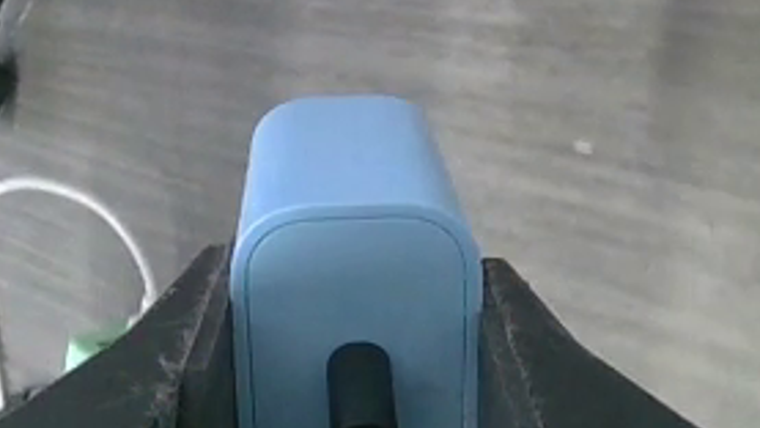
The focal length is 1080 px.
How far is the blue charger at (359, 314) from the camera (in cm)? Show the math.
Physical span ≈ 2.7 cm
Opposite edges: (234, 314), (478, 314)
Span in pixels = 478 - 234 = 244 px
Depth = focal length · physical span / span in pixels = 1080 · 2.7 / 244 = 12.0 cm
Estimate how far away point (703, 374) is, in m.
0.22
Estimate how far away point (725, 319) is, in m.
0.21
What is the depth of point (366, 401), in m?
0.11
